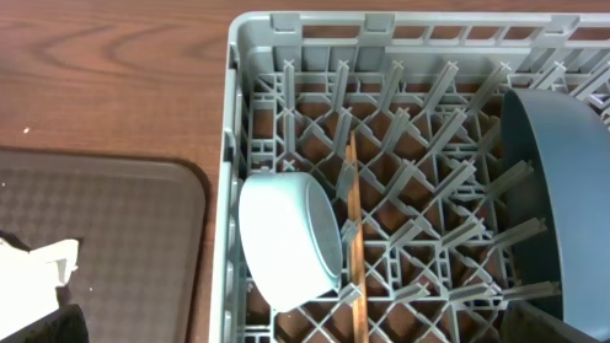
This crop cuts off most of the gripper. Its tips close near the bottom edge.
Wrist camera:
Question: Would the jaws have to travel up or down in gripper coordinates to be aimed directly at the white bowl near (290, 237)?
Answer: Down.

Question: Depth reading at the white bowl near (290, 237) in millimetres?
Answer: Approximately 294 mm.

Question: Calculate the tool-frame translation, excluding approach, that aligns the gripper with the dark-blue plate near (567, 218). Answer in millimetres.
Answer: Right: 150 mm, then down: 35 mm.

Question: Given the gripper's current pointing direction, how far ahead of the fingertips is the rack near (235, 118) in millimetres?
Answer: Approximately 291 mm.

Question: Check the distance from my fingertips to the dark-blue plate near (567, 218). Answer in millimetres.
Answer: Approximately 197 mm.

